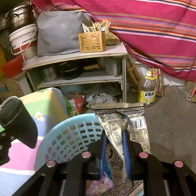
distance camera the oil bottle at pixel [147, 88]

Estimated at 36.3 inches.

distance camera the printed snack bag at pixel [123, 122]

Estimated at 5.5 inches.

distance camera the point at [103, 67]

Estimated at 33.8 inches.

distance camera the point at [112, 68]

Estimated at 29.8 inches.

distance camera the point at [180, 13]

Estimated at 24.8 inches.

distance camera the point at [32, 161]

Estimated at 8.8 inches.

